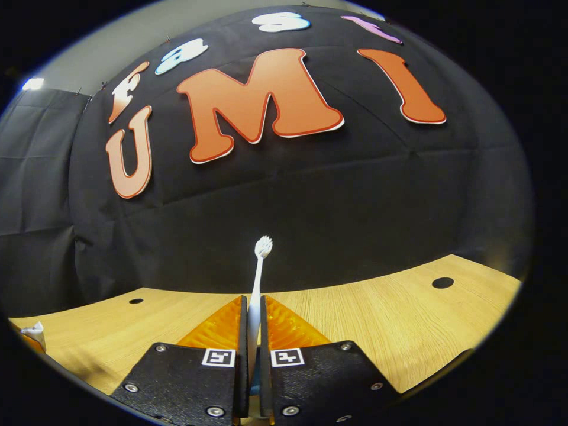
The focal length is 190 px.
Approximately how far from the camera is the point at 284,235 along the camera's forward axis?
1.355ft

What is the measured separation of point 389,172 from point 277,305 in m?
0.36

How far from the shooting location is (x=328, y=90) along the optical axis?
324 millimetres

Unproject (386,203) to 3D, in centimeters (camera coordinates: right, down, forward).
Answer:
(22.3, -2.5, 36.6)

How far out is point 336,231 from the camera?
395mm

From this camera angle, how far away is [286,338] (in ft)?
0.27

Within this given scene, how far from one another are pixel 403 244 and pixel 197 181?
516 millimetres

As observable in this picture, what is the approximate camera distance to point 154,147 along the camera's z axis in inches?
15.79

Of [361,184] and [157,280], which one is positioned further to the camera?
[157,280]

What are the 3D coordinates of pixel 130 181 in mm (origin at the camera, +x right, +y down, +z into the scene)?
(-461, -115, 434)

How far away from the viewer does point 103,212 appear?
0.41 metres

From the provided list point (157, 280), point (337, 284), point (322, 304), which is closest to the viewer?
point (322, 304)

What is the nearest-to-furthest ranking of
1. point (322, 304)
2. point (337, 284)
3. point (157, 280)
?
point (322, 304) < point (337, 284) < point (157, 280)

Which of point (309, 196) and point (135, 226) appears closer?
point (309, 196)

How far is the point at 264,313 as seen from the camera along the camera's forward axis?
0.11m

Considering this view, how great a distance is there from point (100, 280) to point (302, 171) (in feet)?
2.41

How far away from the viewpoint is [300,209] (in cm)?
39.5

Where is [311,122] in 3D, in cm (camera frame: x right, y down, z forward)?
(6.4, -20.7, 34.7)

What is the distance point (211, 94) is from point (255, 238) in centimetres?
41.0

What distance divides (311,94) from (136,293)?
850 millimetres

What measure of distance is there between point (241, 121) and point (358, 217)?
1.112 feet

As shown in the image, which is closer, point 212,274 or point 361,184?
point 361,184

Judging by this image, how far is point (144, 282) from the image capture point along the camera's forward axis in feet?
1.60
